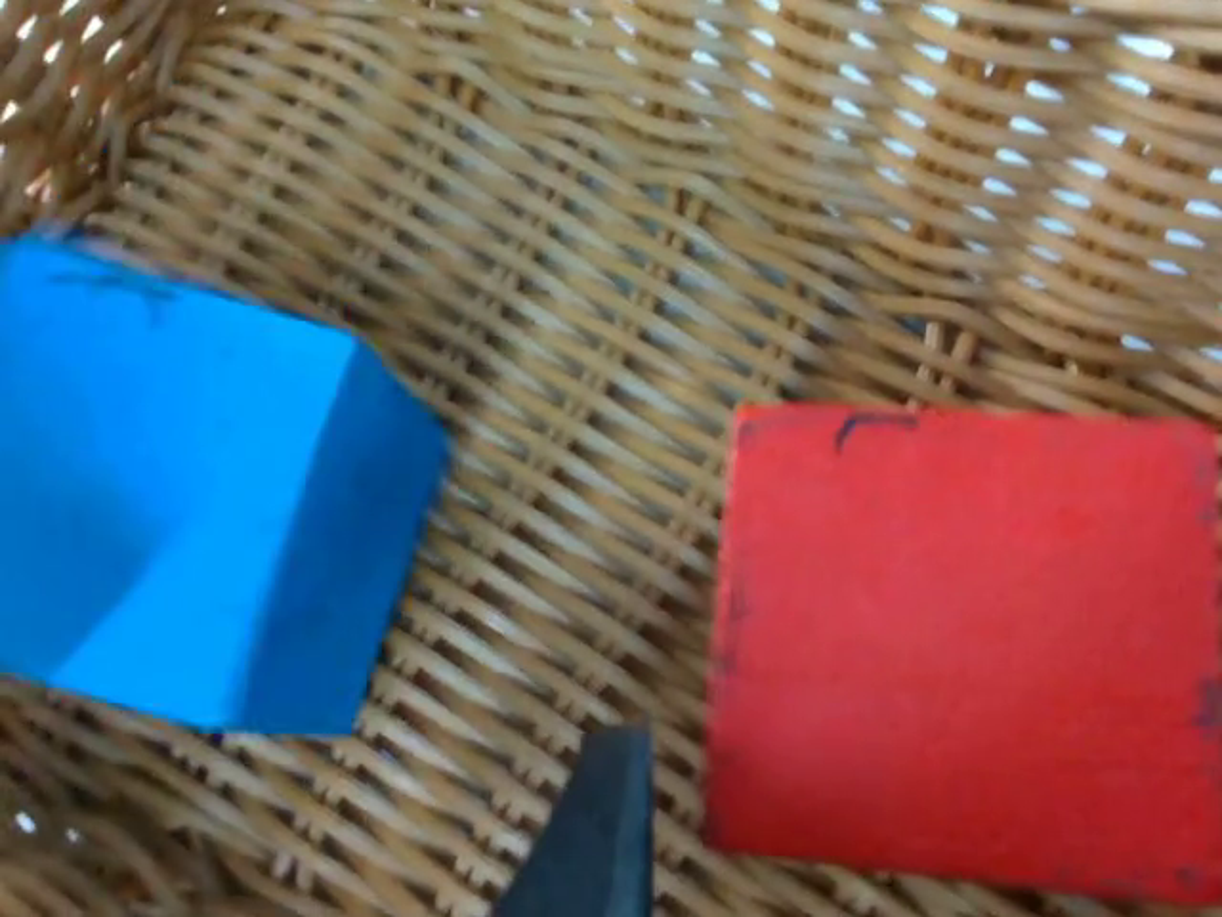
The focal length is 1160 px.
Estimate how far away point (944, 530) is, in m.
0.122
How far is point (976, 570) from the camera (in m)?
0.120
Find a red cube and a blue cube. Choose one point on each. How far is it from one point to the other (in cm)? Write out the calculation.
Red cube: pixel (965, 640), depth ≈ 11.8 cm
Blue cube: pixel (193, 518), depth ≈ 13.6 cm
Difference across the image ≈ 8.5 cm
Depth difference = 13.6 - 11.8 = 1.8 cm
Straight-line distance = √(difference across the image² + depth difference²) = √(8.5² + 1.8²) = 8.7 cm
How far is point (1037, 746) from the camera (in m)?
0.115
